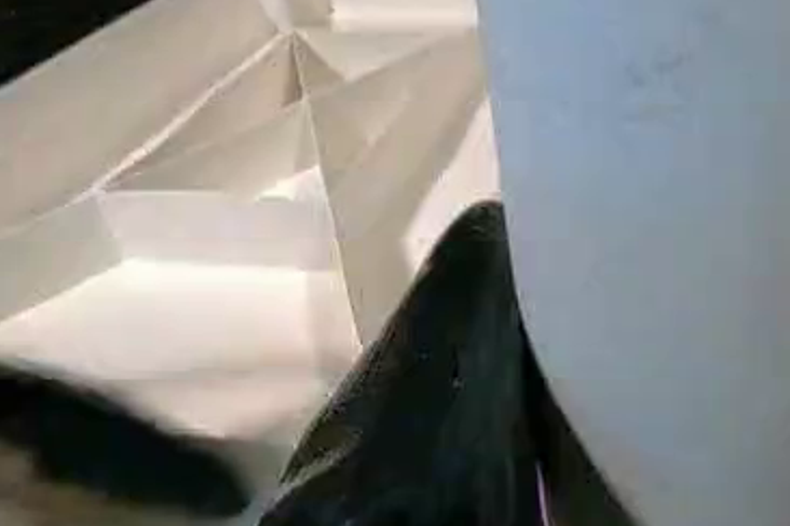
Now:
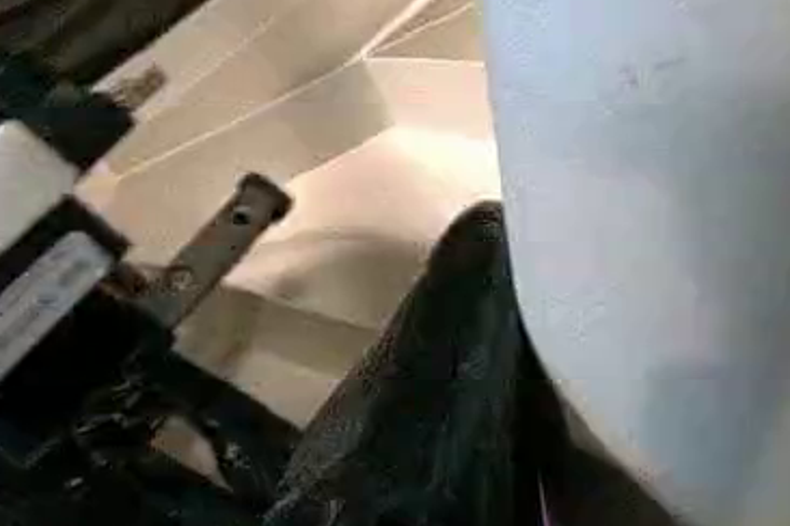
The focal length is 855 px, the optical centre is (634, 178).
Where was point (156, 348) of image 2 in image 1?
out of view
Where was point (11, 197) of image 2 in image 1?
out of view
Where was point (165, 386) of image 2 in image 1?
out of view
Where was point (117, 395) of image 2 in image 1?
out of view
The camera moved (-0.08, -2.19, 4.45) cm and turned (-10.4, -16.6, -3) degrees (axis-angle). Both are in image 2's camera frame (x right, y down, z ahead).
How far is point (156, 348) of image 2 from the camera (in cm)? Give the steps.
Same point in image 1: out of view, so can't triangulate
Depth by eye ≈ 20.6 cm
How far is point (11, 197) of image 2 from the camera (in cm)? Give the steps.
Same point in image 1: out of view, so can't triangulate
Depth by eye ≈ 16.5 cm
